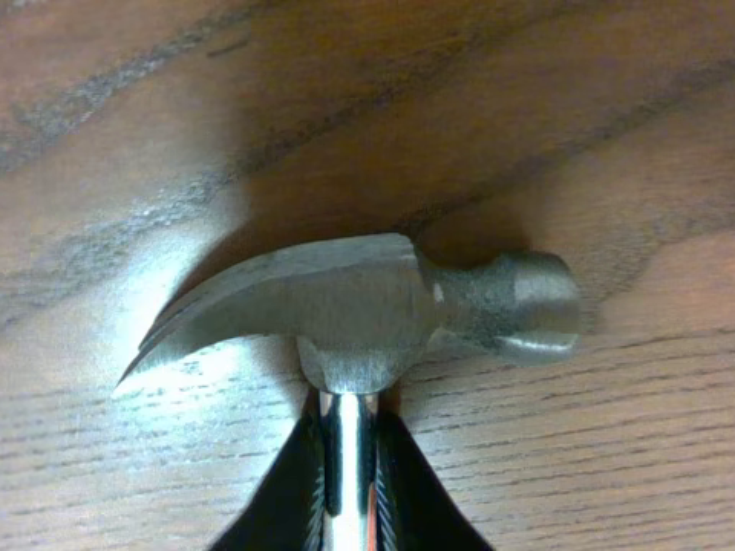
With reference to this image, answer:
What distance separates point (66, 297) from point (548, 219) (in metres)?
0.08

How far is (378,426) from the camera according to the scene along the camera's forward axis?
0.09m

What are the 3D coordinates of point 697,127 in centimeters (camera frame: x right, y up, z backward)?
(4.7, 2.1, -7.2)

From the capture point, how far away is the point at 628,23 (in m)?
0.07

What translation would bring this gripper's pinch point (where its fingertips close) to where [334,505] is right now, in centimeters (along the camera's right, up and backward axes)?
(-0.1, -0.5, 0.9)

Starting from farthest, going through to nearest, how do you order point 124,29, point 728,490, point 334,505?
point 728,490 > point 334,505 > point 124,29

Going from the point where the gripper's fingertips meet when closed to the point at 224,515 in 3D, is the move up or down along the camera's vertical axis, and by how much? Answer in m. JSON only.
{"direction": "down", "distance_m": 0.017}

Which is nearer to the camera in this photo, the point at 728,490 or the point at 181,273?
the point at 181,273

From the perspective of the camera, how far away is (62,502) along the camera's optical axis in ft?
0.34

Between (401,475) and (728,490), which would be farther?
(728,490)

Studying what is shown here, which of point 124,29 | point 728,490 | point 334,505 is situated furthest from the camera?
point 728,490

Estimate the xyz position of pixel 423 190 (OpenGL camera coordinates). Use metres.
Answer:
(0.008, 0.013, -0.075)

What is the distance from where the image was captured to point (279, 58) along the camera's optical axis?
0.07m

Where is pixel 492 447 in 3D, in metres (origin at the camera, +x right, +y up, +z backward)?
(0.024, -0.034, -0.099)

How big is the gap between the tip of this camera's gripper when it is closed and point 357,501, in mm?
10

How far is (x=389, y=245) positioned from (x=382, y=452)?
0.107 ft

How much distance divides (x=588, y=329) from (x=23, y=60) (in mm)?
96

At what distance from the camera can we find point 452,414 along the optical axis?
9.5 cm

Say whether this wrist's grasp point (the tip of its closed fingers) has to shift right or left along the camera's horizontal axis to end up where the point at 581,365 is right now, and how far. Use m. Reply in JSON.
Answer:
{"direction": "right", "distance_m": 0.043}

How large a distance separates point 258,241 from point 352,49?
0.03 m

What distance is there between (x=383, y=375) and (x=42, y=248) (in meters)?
0.06

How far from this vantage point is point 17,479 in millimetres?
100

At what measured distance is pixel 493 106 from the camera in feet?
0.23

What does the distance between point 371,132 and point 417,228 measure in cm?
1.6

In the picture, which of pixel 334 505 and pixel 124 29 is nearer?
pixel 124 29

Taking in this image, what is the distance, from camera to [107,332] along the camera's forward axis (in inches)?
3.33

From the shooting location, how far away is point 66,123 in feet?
0.23
